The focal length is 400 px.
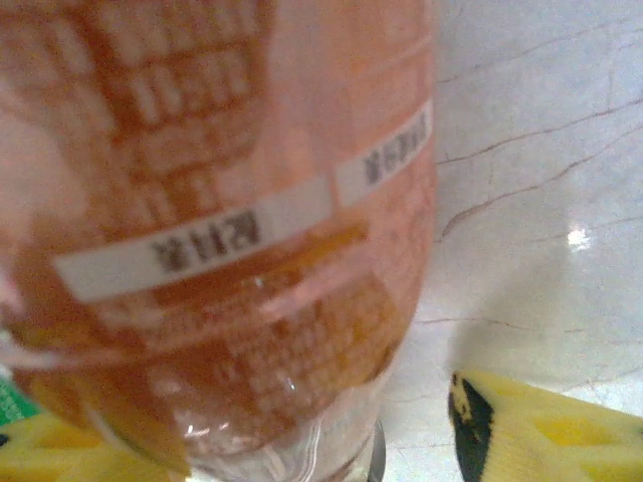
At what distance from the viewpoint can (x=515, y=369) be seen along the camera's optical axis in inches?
3.64

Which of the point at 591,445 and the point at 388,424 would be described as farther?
the point at 388,424

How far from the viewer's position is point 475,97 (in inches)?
2.65

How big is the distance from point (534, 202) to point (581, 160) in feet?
0.033

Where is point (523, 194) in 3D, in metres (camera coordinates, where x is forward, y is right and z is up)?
(0.073, 0.039, 0.009)

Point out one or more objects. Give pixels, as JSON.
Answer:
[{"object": "brown-orange plastic bottle", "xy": [231, 251]}]

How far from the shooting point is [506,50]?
0.063m

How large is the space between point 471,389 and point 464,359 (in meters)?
0.015

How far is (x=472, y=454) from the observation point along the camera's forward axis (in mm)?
80

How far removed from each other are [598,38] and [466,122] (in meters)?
0.022

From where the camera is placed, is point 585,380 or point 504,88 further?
point 585,380

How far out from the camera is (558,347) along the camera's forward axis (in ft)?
0.287

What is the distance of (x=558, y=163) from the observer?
0.069m

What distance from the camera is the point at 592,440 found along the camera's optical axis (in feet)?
0.217

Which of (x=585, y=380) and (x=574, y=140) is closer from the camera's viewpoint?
(x=574, y=140)

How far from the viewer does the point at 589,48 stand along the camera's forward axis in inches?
2.40

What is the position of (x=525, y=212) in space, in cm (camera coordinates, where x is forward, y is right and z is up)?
(7.5, 4.0, 0.6)

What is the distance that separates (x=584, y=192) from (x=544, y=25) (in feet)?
0.098
